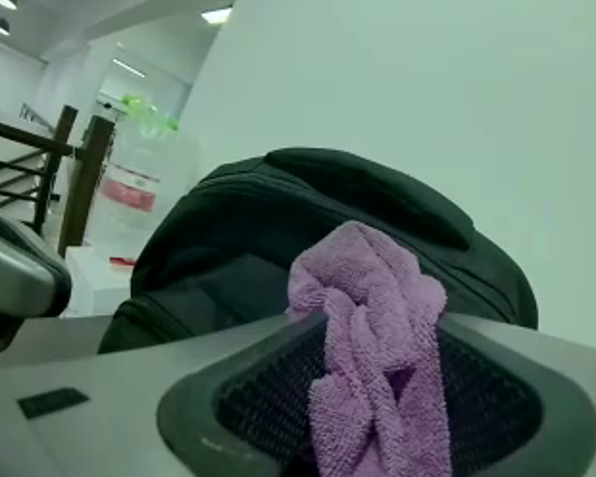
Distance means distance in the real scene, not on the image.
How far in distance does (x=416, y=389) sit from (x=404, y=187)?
0.314 feet

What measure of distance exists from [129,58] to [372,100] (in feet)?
15.309

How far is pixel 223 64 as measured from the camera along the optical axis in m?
1.062

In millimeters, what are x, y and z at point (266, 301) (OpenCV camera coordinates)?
(-18, 35, 172)

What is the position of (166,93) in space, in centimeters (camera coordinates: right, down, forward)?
(-216.8, -213.7, 418.5)

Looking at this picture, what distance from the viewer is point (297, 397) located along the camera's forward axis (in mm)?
94

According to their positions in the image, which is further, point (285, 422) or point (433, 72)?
point (433, 72)

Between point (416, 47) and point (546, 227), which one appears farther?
point (416, 47)

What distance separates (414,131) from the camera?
638 millimetres

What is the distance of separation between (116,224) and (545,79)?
1.229 m

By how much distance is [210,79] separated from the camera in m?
1.096

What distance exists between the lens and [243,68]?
39.11 inches

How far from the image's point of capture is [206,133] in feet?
3.498

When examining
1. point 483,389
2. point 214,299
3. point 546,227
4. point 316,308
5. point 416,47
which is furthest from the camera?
point 416,47

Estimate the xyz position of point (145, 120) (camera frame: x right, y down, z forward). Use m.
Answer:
(-0.470, -0.325, 0.810)

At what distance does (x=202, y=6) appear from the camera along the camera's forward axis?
1470mm

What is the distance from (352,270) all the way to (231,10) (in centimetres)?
146.6

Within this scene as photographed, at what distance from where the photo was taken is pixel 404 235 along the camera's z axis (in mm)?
137

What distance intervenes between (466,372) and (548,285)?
621 mm

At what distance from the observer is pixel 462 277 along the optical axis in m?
0.118

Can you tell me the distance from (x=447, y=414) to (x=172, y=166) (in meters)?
0.950

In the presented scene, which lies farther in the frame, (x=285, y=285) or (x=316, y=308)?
(x=285, y=285)

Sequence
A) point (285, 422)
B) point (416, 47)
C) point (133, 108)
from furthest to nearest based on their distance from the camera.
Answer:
point (133, 108) → point (416, 47) → point (285, 422)
